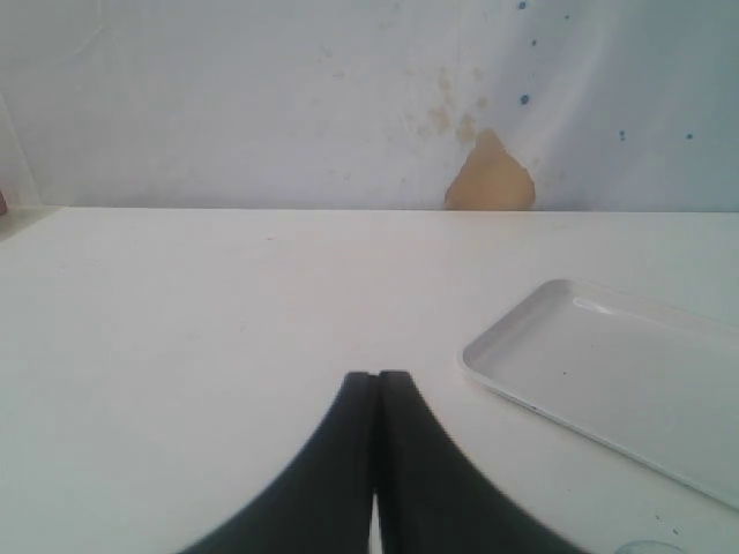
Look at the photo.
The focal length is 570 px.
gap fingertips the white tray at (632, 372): 366 mm
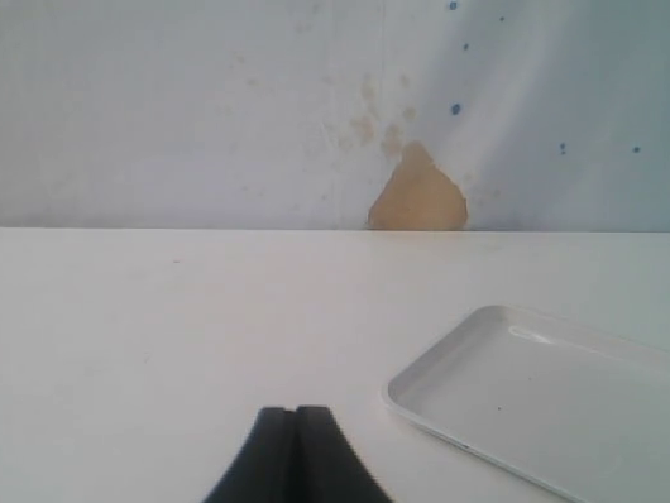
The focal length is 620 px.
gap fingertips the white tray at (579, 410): 365 mm
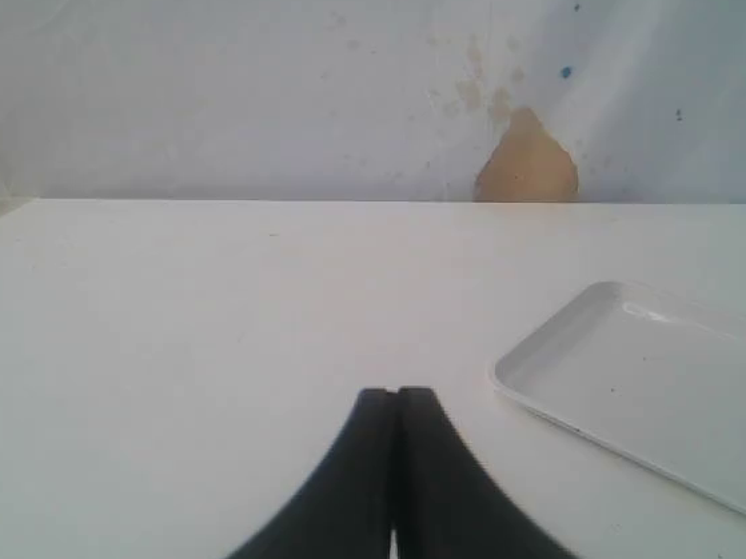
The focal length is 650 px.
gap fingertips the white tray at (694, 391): 363 mm
